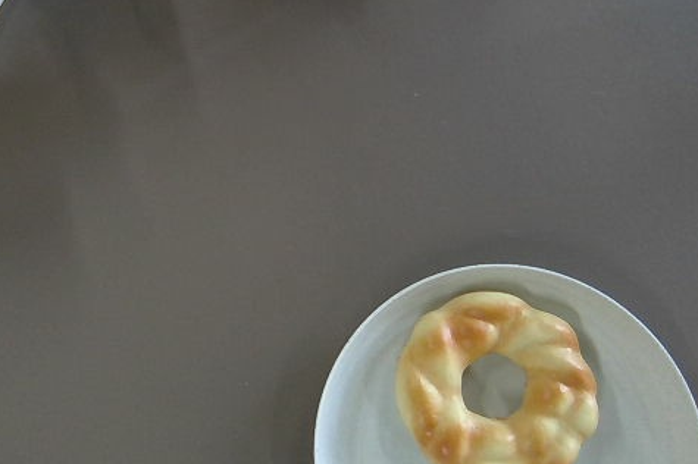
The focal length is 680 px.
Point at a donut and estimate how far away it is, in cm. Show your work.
Pixel: (497, 455)
Opposite edges: (409, 430), (579, 354)
Size in the image = √((579 - 409)² + (430 - 354)²) = 186 px
Real size ≈ 9.5 cm
Depth = focal length · real size / size in the image = 680 · 9.5 / 186 = 34.7 cm
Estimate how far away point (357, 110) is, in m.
0.41
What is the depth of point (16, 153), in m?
0.43
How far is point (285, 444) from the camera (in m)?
0.38
